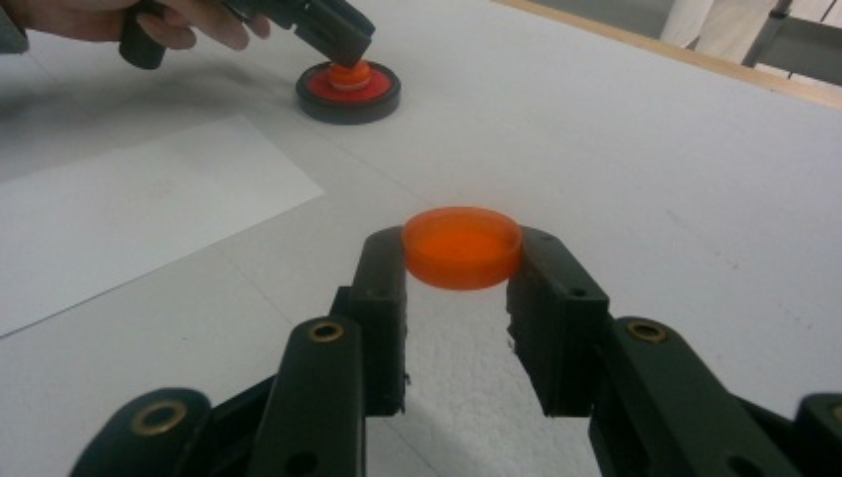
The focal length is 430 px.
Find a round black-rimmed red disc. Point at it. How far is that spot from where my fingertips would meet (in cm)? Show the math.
Where the fingertips would meet: pixel (454, 263), depth ≈ 11.2 cm
Round black-rimmed red disc: pixel (338, 106), depth ≈ 26.6 cm
Forward = object depth − fingertip depth = 26.6 − 11.2 = 15.4 cm
Right of the fingertips ≈ -5.9 cm
Down from the fingertips ≈ -8.8 cm
Total distance = √(forward² + right² + down²) = √(15.4² + (-5.9)² + (-8.8)²) = 18.7 cm
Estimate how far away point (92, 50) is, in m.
0.326
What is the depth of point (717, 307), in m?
0.182
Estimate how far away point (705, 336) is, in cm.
17.1
